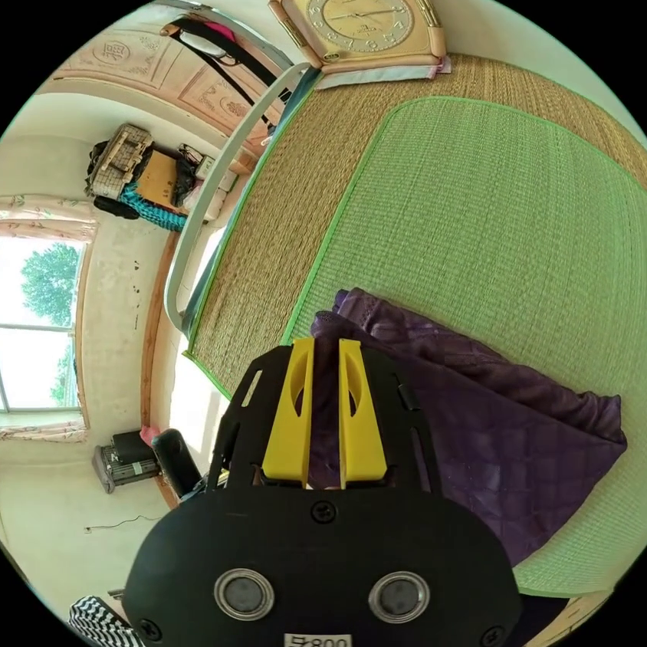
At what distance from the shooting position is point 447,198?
0.190 meters

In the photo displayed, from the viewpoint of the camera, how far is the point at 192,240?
13.64 inches

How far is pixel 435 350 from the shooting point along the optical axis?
165 millimetres

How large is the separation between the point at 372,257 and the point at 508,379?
0.178 metres

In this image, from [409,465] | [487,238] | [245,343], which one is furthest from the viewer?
[245,343]

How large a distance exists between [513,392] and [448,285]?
0.112 metres

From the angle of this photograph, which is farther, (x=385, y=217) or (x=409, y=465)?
(x=385, y=217)

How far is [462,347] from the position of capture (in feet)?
0.517

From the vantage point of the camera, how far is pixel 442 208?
192mm

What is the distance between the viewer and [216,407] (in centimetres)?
108.4

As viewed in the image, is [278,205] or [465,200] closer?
[465,200]

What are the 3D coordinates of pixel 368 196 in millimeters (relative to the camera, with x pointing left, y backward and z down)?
(-54, -238, -156)

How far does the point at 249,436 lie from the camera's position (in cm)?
6.4

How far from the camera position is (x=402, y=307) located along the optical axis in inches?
8.09

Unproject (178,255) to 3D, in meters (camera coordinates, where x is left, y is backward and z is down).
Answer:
(0.265, -0.339, -0.132)

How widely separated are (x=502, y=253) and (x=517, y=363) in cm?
10.4

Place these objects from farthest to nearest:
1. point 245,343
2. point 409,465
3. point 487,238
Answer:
point 245,343 → point 487,238 → point 409,465

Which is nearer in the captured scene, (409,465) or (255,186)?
(409,465)

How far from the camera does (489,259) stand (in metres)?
0.166

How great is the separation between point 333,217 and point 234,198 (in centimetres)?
142.7

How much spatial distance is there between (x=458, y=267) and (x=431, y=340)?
0.079m

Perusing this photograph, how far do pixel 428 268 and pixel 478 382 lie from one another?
0.116 metres

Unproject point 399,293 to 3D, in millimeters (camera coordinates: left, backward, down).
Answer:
(-76, -209, -31)
